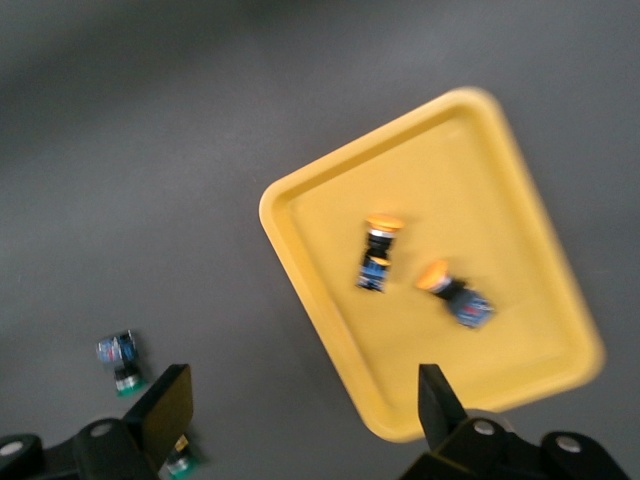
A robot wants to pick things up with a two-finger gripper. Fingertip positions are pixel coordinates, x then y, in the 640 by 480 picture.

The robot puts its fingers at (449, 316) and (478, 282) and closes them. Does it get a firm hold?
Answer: Yes

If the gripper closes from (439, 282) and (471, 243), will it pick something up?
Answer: No

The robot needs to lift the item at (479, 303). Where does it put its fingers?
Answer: [[436, 309], [471, 272]]

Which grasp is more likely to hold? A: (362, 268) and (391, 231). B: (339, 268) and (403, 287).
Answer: B

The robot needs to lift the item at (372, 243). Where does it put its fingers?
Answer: [[355, 244], [398, 256]]

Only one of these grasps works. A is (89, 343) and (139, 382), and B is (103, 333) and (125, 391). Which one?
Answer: B

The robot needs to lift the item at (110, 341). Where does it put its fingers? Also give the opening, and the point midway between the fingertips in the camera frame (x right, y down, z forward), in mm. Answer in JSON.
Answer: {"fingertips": [[112, 374], [150, 365]], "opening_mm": 63, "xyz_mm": [-263, 177, 526]}

